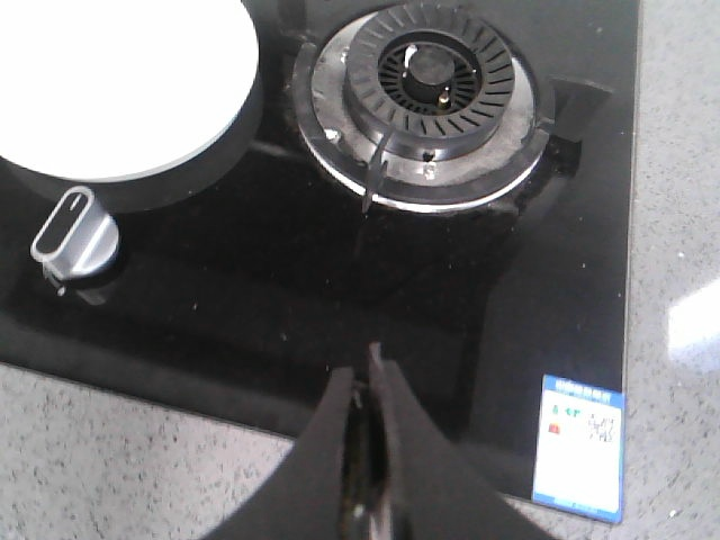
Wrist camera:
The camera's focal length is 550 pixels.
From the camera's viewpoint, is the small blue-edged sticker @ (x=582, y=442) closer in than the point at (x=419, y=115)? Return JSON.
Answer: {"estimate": true}
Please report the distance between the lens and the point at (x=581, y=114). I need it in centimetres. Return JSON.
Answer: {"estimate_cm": 34.6}
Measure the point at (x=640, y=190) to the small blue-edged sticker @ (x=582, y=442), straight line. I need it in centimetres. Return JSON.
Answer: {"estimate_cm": 18.2}
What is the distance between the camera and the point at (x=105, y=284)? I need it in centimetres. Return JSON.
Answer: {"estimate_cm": 31.8}
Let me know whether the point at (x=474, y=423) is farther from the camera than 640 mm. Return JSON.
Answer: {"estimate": false}
